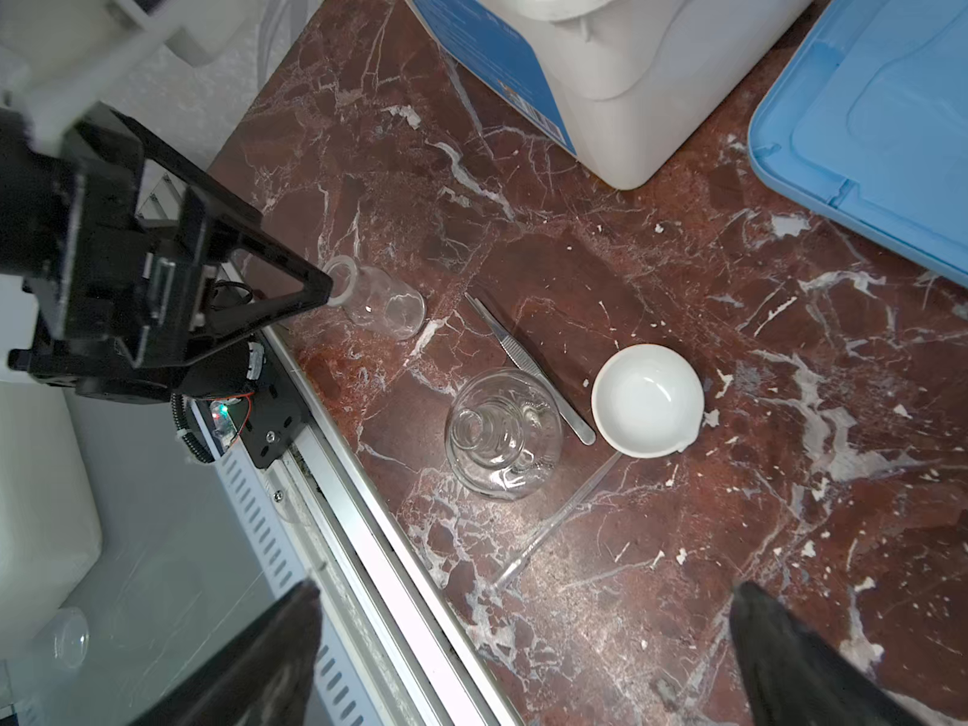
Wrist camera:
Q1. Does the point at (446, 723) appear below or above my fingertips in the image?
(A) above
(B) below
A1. B

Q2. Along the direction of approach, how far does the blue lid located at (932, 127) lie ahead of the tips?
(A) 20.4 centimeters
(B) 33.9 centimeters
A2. A

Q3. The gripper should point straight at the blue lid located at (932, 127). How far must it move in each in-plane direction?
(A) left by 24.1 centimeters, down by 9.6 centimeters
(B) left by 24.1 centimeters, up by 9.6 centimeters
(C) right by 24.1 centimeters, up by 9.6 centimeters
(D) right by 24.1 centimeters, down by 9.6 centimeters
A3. C

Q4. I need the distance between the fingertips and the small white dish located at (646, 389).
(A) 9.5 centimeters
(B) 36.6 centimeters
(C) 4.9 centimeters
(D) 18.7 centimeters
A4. D

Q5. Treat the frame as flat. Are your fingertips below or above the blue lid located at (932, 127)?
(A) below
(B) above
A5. A

